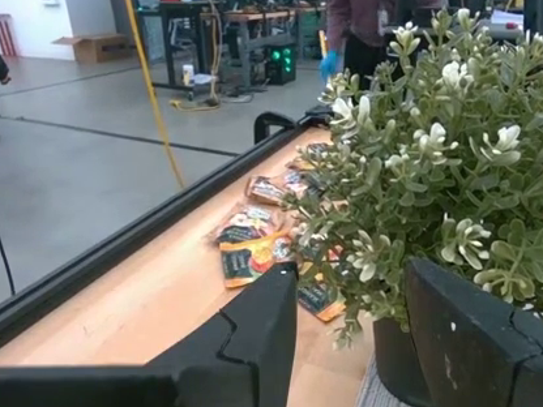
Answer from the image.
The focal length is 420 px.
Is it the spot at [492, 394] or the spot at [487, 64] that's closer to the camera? the spot at [492, 394]
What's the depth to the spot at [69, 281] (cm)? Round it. 40 centimetres
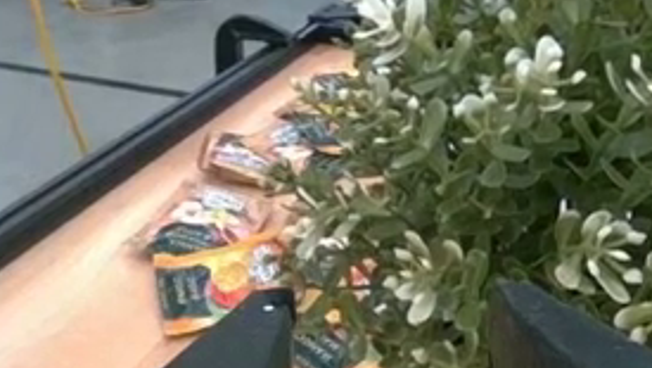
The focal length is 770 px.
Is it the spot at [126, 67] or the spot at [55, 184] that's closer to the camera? the spot at [55, 184]
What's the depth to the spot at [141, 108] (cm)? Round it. 272 centimetres
